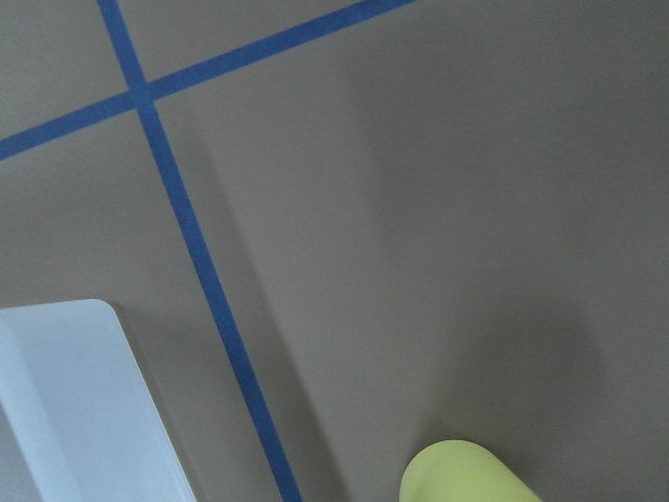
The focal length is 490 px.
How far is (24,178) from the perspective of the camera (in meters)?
0.257

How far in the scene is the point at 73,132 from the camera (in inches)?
10.07

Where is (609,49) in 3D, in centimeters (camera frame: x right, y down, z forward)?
(14.1, -10.5, 24.8)

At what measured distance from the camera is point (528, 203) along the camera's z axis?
0.253 metres

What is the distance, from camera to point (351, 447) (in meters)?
0.260

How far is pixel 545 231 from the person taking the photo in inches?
9.96

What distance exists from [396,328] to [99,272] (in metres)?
0.160

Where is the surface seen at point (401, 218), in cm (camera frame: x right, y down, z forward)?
(3.5, -1.9, 25.4)

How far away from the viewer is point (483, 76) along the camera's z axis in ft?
0.821

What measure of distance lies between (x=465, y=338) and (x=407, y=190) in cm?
8.3

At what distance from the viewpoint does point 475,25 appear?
0.249m

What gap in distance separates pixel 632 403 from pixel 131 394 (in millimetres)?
259

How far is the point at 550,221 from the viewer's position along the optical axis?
9.95 inches

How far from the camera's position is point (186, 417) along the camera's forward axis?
0.261 metres

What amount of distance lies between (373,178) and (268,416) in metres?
0.139

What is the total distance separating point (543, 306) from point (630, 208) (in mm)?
68

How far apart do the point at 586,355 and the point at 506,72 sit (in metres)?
0.153

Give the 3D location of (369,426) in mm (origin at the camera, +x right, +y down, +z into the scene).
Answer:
(18, 92, 259)
